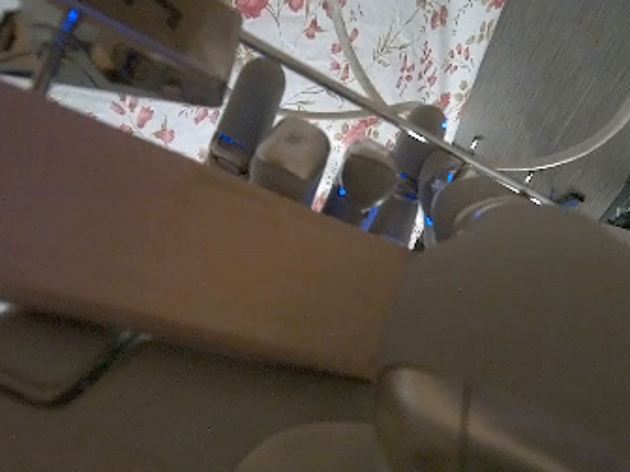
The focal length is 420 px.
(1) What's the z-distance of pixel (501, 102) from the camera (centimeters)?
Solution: 185.7cm
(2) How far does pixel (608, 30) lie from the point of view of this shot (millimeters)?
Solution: 1524mm
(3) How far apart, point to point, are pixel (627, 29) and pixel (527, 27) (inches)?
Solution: 13.1in
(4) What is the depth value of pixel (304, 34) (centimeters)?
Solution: 61.7cm
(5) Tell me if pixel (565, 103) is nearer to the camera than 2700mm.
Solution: yes
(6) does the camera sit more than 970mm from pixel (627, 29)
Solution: yes
